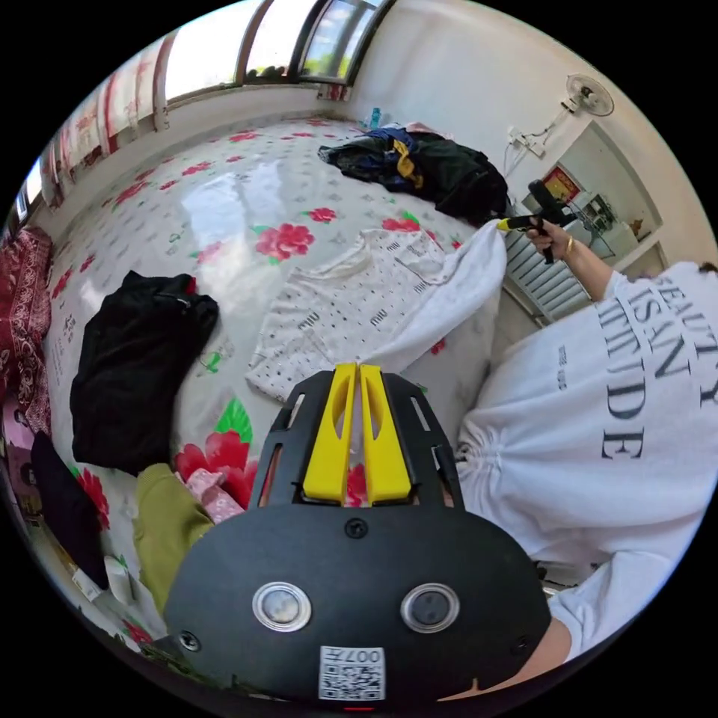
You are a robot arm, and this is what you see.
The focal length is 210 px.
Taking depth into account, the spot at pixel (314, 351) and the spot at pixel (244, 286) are 24.6 cm apart.
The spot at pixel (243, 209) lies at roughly 54.0 cm from the camera.
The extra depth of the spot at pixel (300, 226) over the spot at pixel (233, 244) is 7.9 cm.
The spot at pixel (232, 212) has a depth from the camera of 52.3 cm.
